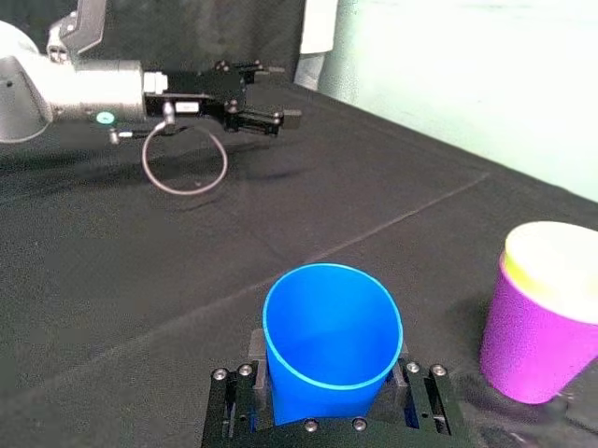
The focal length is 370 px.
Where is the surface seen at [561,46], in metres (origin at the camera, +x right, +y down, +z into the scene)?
(0.435, -0.311, 0.615)

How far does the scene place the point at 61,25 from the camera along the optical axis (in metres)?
0.29

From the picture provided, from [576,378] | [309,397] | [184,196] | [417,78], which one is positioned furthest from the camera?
[417,78]

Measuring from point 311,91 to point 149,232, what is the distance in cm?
53.0

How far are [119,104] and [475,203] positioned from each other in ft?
1.24

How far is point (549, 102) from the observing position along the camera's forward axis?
65.4 cm

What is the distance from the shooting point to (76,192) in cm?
40.9

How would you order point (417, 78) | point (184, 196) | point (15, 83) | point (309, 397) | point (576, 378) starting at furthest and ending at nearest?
point (417, 78) → point (184, 196) → point (15, 83) → point (576, 378) → point (309, 397)

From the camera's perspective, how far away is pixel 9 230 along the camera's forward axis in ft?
1.15

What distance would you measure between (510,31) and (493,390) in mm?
702

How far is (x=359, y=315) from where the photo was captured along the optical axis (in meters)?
0.18

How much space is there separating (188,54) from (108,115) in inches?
19.37

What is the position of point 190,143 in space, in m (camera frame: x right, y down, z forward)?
(-0.162, -0.124, 0.526)

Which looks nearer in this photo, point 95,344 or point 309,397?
point 309,397

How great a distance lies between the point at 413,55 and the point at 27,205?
829mm

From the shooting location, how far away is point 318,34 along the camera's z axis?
92.2 centimetres

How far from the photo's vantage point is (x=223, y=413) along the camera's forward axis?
14.2cm

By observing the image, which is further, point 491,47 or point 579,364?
point 491,47

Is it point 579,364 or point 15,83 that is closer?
point 579,364

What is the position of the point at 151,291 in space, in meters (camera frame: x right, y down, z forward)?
(-0.119, 0.049, 0.288)

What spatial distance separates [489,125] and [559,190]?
1.248 feet

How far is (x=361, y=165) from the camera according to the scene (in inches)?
18.95

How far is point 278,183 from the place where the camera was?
43.6 cm
